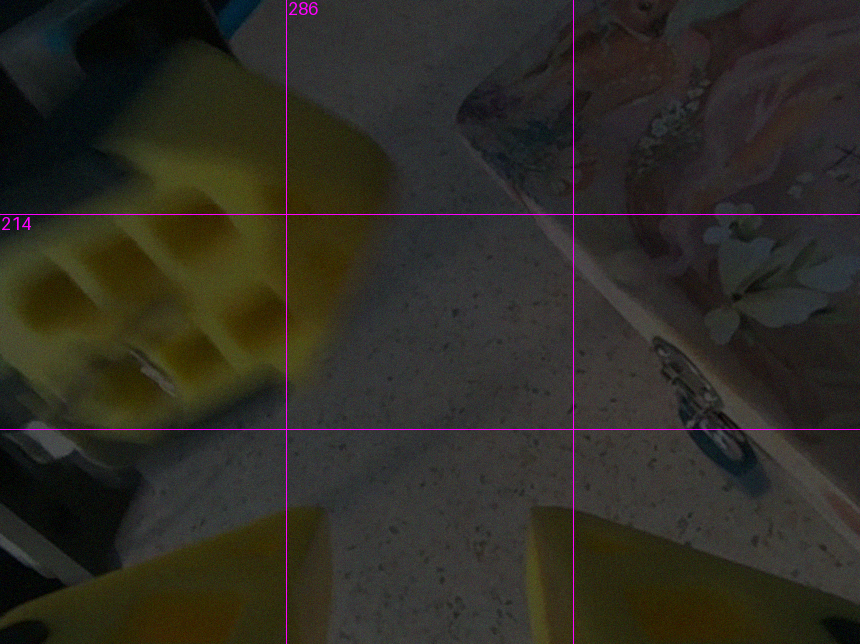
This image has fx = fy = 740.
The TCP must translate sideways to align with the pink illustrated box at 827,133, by 94 mm to the right.
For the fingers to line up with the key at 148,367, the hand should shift 45 mm to the left.
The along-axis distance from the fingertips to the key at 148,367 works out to 32 mm.
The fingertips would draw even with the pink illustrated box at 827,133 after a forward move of 98 mm.
